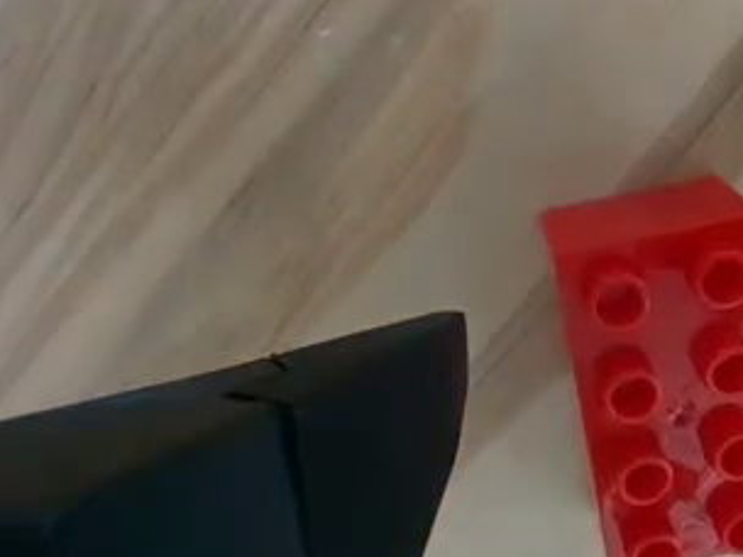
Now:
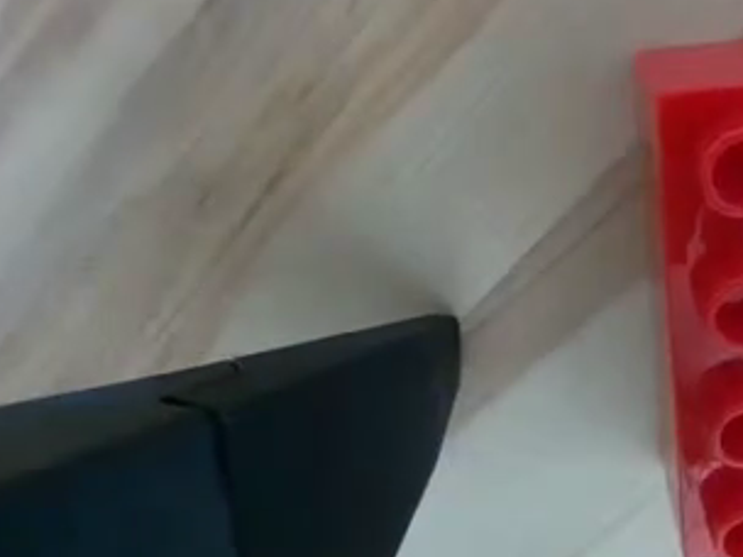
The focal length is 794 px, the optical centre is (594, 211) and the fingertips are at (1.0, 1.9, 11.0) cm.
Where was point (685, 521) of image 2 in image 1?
[610, 551]
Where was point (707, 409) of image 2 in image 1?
[613, 464]
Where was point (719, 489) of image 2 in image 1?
[630, 523]
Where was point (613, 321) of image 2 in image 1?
[544, 407]
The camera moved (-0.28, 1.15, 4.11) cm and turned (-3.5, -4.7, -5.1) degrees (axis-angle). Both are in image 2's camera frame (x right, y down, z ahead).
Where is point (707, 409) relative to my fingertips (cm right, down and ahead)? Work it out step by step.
Same point in image 1: (613, 464)
Lens distortion: small
Without the rotation = (613, 464) rotated by (3.5, 4.7, 5.1) degrees = (657, 416)
Disparity in x = 657 - 707 = -50 px
Pixels from centre = 657 - 594 = 63 px
Depth = (focal length * move right - pixels from centre * move ahead) / disparity = (794 * (-0.28) - 63 * 4.11) / (-50) = (-222.32 - 258.93) / (-50) = -481.25 / (-50) = 9.6 cm
Right of the camera = (x - centre x) * depth / focal length = (707 - 594) * 9.6 / 794 = 1.4 cm
Down from the camera = (y - centre y) * depth / focal length = (409 - 211) * 9.6 / 794 = 2.4 cm
Offset = (right, down, depth) - fingertips = (1.4, 2.4, 9.6) - (1.0, 1.9, 11.0) = (0.4, 0.5, -1.4) cm
If I closed now, would that point be between the fingertips? yes
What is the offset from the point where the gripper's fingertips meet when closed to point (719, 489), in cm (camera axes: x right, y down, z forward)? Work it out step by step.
Same point in image 1: (630, 523)
Lens distortion: small
Without the rotation = (630, 523) rotated by (3.5, 4.7, 5.1) degrees = (669, 475)
Disparity in x = 669 - 719 = -50 px
Pixels from centre = 669 - 594 = 75 px
Depth = (focal length * move right - pixels from centre * move ahead) / disparity = (794 * (-0.28) - 75 * 4.11) / (-50) = (-222.32 - 308.25) / (-50) = -530.57 / (-50) = 10.6 cm
Right of the camera = (x - centre x) * depth / focal length = (719 - 594) * 10.6 / 794 = 1.7 cm
Down from the camera = (y - centre y) * depth / focal length = (489 - 211) * 10.6 / 794 = 3.7 cm
Offset = (right, down, depth) - fingertips = (1.7, 3.7, 10.6) - (1.0, 1.9, 11.0) = (0.7, 1.8, -0.4) cm
If I closed now, would that point be between the fingertips? maybe
